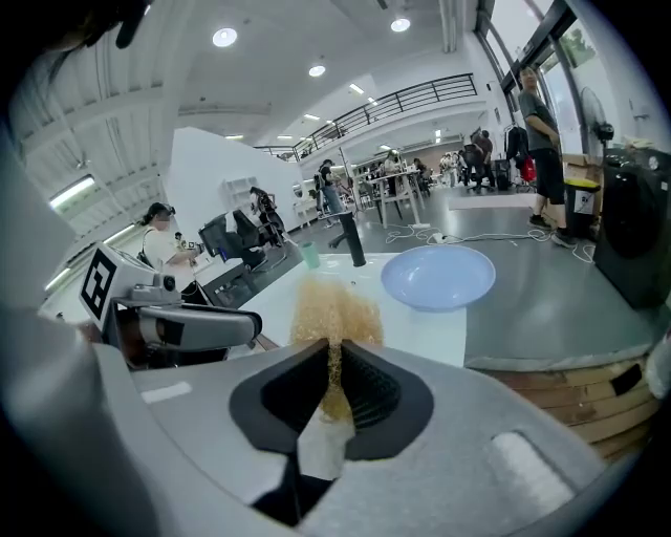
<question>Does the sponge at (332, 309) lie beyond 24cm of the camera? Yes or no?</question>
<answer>No.</answer>
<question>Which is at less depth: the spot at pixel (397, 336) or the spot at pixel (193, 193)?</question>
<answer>The spot at pixel (397, 336).</answer>
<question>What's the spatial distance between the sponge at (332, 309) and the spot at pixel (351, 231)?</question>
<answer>Approximately 39.1cm.</answer>
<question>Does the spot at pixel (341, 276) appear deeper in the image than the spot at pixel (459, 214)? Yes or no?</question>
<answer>No.</answer>
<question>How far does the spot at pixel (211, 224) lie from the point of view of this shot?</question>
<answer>Approximately 208.1cm.</answer>
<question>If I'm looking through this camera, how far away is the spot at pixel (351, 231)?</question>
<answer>Approximately 47.5cm.</answer>
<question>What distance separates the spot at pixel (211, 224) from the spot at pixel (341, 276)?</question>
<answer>Approximately 260.0cm.</answer>
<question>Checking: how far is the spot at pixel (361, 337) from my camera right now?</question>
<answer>Approximately 11.0cm.</answer>
